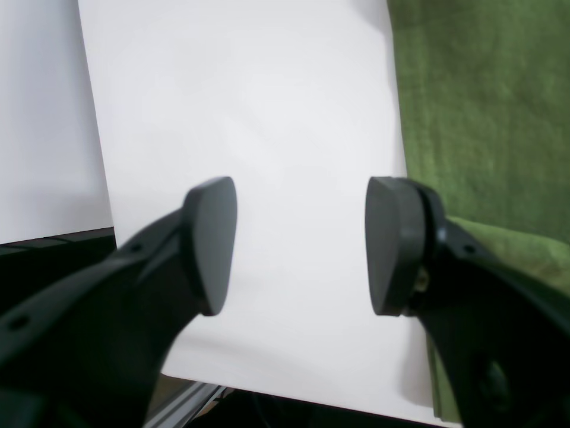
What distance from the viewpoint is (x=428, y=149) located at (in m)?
0.201

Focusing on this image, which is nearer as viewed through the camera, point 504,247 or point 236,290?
point 504,247

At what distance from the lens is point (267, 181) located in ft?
0.868

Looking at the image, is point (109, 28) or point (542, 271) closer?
point (542, 271)

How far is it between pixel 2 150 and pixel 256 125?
313 millimetres

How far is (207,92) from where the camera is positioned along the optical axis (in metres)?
0.278

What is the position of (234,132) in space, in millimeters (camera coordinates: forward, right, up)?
(271, -41, 67)

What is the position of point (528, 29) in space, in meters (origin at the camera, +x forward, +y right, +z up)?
(0.168, 0.135, 0.103)

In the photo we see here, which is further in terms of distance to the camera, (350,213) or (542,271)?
(350,213)

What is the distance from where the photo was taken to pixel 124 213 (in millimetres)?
317

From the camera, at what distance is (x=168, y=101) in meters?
0.292

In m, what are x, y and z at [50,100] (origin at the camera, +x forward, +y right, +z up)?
(0.410, -0.281, 0.137)

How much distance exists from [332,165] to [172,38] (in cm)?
18.2

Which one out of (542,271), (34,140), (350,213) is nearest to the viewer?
(542,271)

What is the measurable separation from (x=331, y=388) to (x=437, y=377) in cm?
8.6

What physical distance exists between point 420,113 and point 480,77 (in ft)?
0.124

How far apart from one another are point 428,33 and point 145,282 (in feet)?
0.698

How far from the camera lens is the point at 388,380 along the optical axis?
231 millimetres

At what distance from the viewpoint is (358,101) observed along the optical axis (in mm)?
224

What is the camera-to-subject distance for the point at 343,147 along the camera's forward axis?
0.766 feet

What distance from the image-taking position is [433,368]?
0.212 m

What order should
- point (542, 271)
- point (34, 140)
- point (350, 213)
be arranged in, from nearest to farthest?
1. point (542, 271)
2. point (350, 213)
3. point (34, 140)

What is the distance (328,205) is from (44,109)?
14.87 inches
